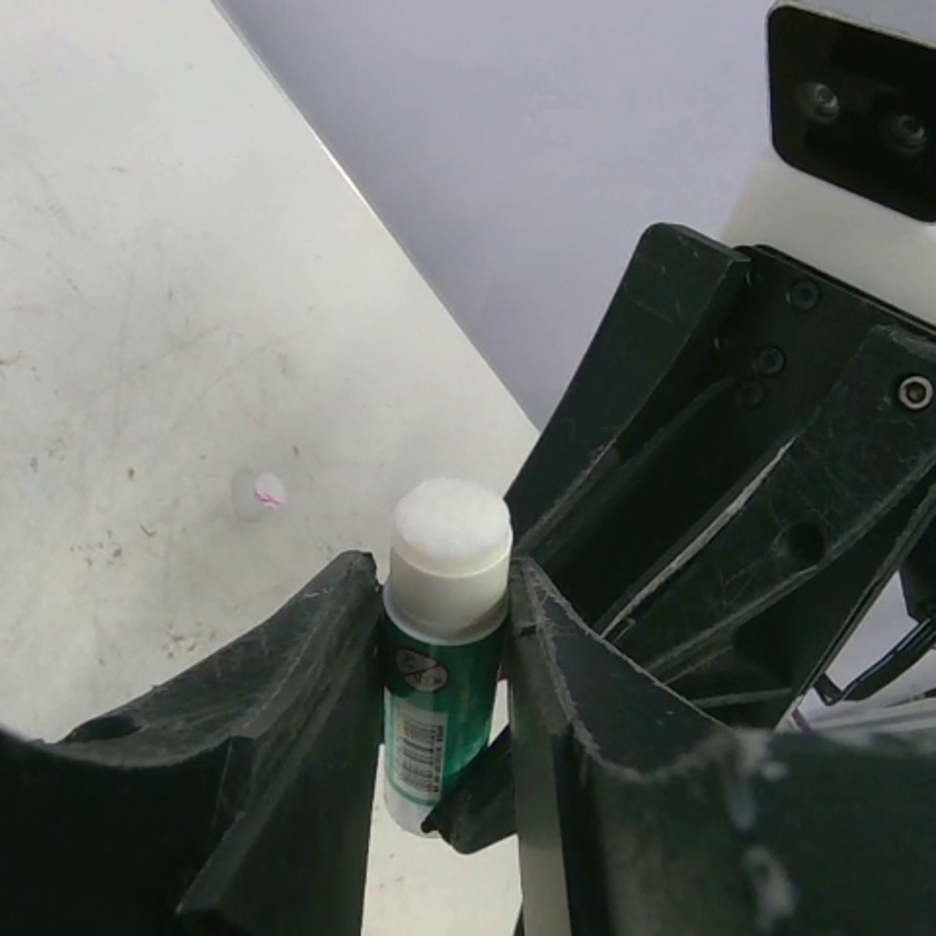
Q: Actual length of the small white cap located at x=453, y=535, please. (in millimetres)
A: ~23 millimetres
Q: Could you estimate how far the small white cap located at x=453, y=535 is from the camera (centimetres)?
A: ~11.6 centimetres
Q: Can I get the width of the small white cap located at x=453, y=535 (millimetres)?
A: ~16 millimetres
